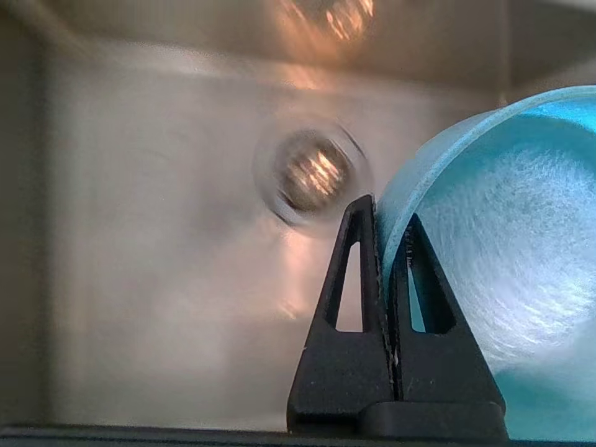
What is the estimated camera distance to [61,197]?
1.219 ft

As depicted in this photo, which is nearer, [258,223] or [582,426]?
[582,426]

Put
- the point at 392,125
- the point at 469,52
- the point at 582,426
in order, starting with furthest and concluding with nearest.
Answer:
the point at 392,125 → the point at 469,52 → the point at 582,426

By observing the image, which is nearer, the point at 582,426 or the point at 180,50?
the point at 582,426

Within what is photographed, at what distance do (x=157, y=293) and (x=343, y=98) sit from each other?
0.927 feet

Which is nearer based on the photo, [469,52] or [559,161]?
[559,161]

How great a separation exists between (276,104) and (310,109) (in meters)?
0.037

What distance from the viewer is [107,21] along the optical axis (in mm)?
345

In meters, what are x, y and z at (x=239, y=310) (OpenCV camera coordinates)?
(-0.060, 0.093, 0.434)

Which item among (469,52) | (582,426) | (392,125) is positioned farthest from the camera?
(392,125)

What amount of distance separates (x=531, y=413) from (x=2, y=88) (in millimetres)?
349

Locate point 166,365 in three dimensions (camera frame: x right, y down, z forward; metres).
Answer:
(-0.130, 0.142, 0.414)

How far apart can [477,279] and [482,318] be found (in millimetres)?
15

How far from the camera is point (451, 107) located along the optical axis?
18.49 inches

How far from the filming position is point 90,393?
39.2cm

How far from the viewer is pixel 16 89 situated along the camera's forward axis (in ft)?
0.985

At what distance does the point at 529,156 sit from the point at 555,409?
0.089 m

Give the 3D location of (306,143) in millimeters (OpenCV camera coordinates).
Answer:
(11, -87, 449)

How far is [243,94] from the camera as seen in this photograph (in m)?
0.430

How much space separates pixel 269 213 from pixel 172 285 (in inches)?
4.78

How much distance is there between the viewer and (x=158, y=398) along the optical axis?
1.348ft

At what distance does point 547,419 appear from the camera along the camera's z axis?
4.98 inches

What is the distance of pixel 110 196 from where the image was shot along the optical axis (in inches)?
15.87
